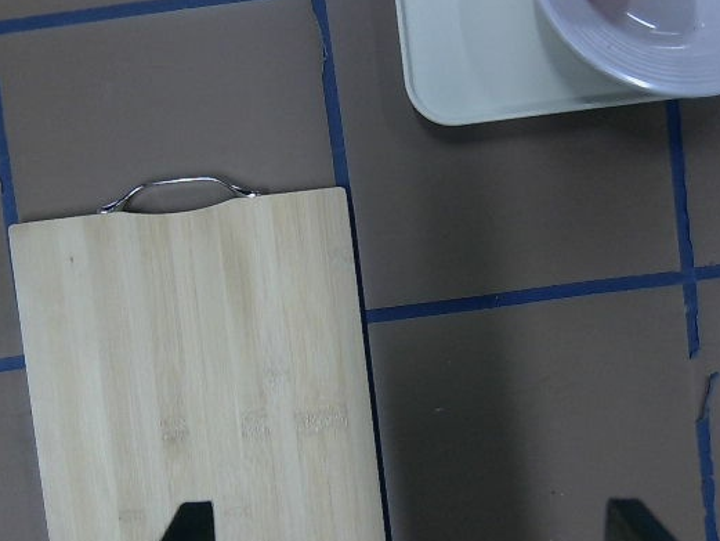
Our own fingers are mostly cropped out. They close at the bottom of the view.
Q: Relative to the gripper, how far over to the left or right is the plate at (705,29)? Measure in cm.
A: right: 23.7cm
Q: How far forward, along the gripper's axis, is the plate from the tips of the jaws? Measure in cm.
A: 31.6cm
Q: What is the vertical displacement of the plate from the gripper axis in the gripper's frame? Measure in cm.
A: up: 20.9cm
